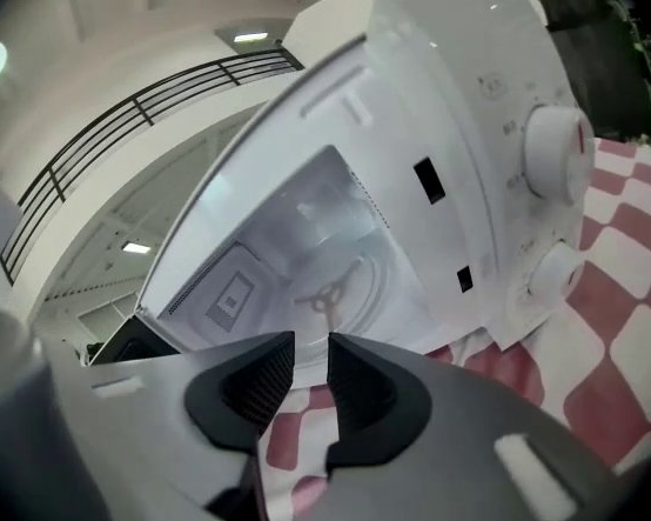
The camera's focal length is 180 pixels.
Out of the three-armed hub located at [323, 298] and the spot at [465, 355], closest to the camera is the spot at [465, 355].
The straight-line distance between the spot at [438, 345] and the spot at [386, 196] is 161 millimetres.
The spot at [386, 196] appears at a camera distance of 86 millimetres.
